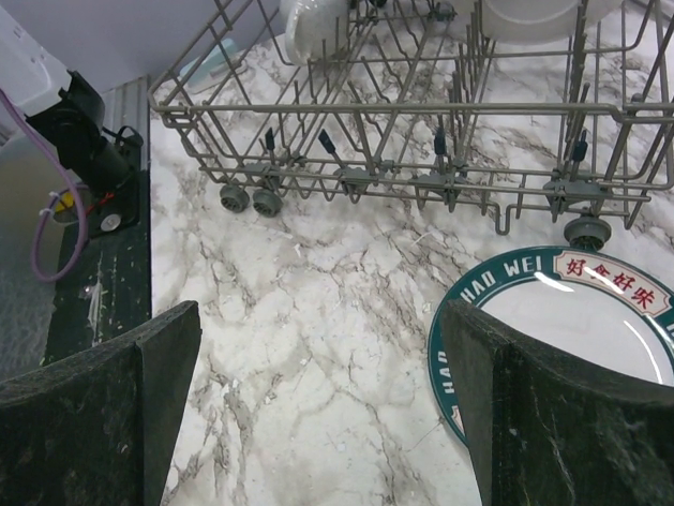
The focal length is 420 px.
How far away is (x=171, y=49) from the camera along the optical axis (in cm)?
76.9

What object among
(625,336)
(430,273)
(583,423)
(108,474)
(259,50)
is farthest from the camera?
(259,50)

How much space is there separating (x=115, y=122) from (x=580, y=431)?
0.825m

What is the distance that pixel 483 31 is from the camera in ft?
1.645

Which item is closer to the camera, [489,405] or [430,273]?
[489,405]

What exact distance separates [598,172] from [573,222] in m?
0.105

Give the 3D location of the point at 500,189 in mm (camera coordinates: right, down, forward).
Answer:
(133, -52, 340)

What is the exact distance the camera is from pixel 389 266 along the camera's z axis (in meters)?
0.421

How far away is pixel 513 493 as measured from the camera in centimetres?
9.1

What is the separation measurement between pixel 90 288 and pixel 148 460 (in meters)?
0.470

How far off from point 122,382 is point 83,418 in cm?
1.5

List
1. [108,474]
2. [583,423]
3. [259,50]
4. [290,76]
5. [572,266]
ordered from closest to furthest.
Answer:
1. [583,423]
2. [108,474]
3. [572,266]
4. [290,76]
5. [259,50]

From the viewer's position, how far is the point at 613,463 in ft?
0.196

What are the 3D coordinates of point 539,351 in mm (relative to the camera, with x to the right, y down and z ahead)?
(46, 22, 94)

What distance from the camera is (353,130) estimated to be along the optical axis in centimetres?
55.6

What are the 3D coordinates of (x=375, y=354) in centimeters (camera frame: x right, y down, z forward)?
(3.4, 9.0, 37.3)

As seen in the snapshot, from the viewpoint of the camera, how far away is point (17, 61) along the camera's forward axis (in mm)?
445

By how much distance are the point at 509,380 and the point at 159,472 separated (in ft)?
0.304

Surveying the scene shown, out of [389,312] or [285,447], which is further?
[389,312]

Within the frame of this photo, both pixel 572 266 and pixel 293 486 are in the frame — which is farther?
pixel 572 266

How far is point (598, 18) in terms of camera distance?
1.503 feet

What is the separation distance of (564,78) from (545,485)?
22.11 inches

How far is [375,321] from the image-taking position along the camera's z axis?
15.42 inches
